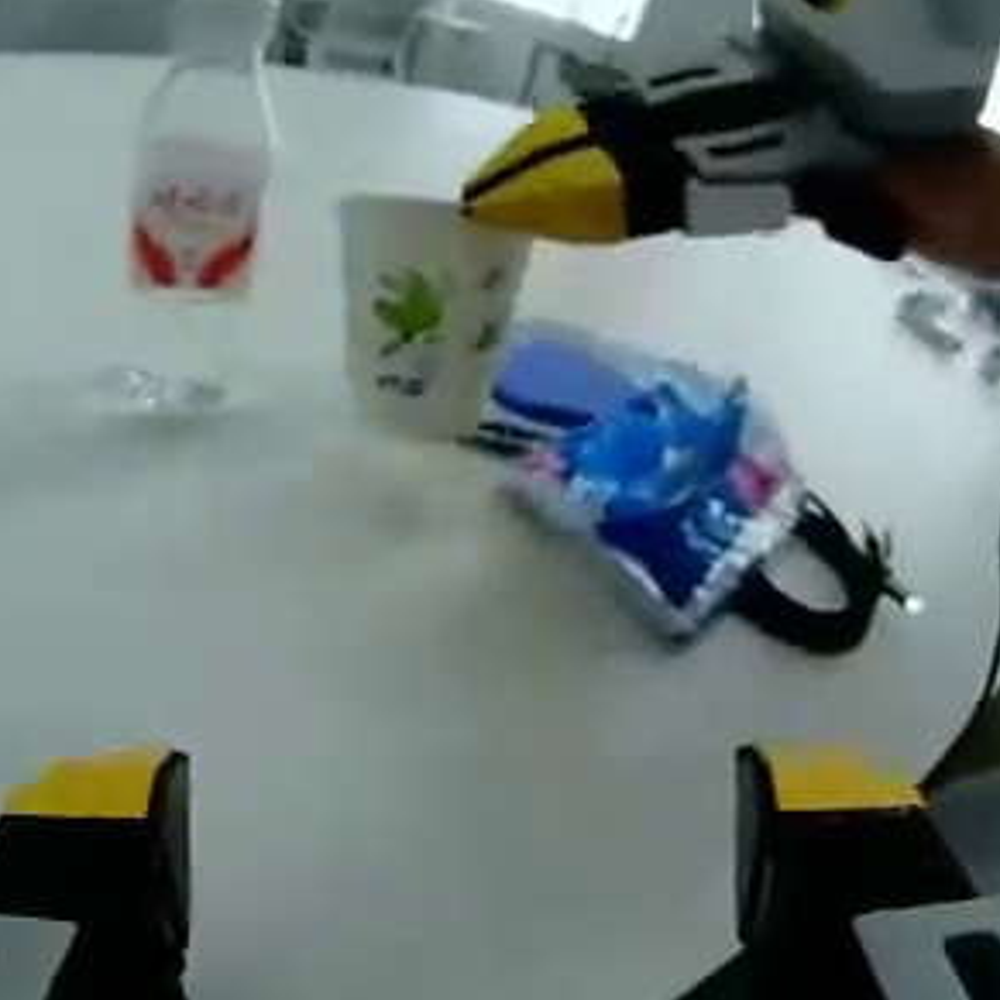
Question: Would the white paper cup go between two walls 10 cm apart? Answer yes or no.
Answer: Yes.

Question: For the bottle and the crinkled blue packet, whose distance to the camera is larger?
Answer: The crinkled blue packet.

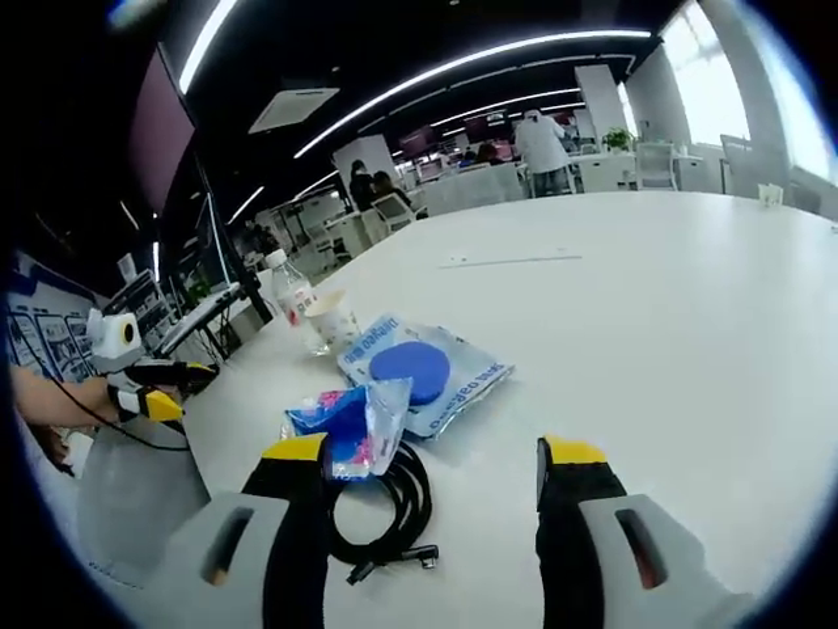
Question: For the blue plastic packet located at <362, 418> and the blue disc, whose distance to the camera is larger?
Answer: The blue disc.

